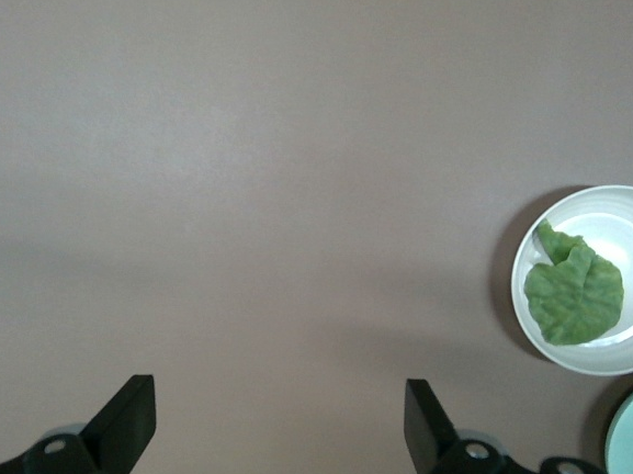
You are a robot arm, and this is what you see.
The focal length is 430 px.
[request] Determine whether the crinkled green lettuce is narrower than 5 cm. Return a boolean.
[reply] False
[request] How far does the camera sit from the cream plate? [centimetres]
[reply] 44.5 cm
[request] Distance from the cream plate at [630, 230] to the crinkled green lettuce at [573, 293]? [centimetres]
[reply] 9.1 cm
